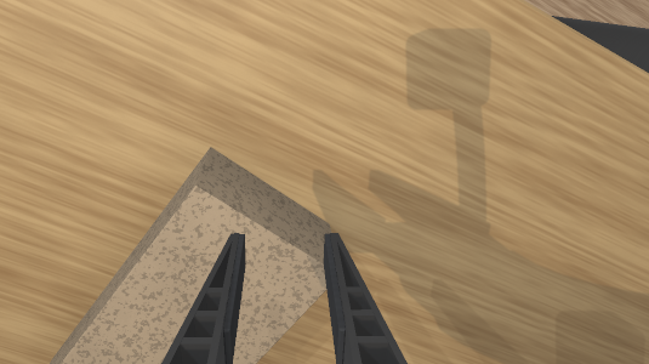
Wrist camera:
Need to align with the box at x=173, y=283: what's my horizontal and vertical correction (millimetres)? Roughly is fine. Use signs: + is left and down.
(+66, +75)
Let me know the depth of the box at x=173, y=283. (in millimetres) Roughly is fine.
242
